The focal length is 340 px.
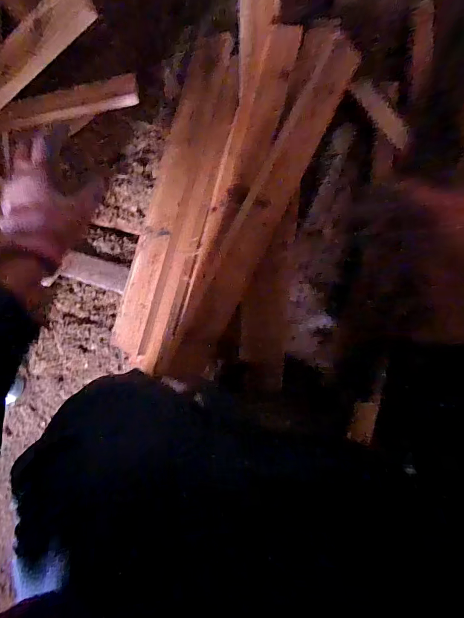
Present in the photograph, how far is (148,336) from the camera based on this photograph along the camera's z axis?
0.476 metres

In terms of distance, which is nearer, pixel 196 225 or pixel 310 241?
pixel 196 225

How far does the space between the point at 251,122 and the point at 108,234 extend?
0.274 m

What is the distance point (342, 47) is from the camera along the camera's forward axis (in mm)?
419

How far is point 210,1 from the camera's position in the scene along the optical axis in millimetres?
490

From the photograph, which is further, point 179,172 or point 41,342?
point 41,342

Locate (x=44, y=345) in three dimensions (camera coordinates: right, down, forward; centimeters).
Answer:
(-33.0, 5.7, 54.8)

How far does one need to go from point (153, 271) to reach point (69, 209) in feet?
0.606

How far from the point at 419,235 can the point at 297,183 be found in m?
0.166

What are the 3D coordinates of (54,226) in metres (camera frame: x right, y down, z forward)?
(-0.173, -0.083, 0.293)

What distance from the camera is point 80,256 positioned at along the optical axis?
1.636 feet

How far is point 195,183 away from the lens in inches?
18.67

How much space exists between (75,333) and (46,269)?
27.8cm

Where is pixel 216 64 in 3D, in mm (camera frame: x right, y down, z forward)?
(-28, -375, 473)

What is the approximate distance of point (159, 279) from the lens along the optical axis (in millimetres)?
471

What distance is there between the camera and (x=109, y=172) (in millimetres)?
510

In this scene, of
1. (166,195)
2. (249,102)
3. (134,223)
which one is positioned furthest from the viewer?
(134,223)

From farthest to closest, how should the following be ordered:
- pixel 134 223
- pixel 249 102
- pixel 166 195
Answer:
pixel 134 223
pixel 166 195
pixel 249 102

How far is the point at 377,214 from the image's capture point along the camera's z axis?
49.2 centimetres

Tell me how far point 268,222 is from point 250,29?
0.267 meters

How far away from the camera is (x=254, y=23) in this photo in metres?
0.429

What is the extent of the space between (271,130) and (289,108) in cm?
3.7
